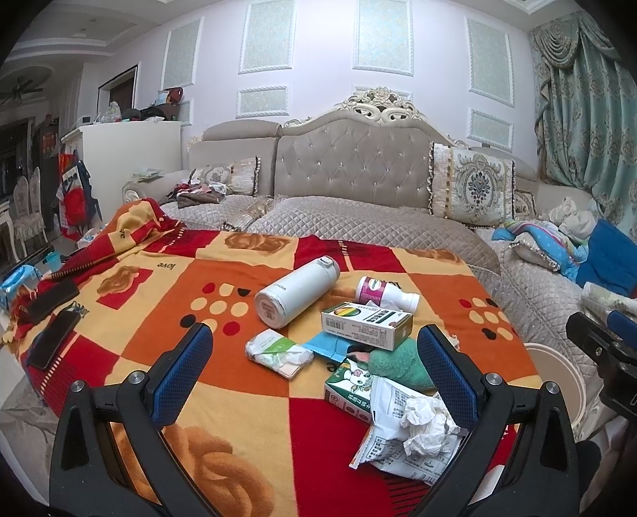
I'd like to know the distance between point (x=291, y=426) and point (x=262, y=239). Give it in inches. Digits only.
20.9
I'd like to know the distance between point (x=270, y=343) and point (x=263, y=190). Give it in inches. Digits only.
64.6
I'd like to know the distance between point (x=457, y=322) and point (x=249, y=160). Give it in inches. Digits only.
68.8
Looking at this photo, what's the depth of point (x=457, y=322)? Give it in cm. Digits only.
37.6
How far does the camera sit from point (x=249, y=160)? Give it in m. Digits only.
1.697
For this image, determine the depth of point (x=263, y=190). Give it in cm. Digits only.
178.2
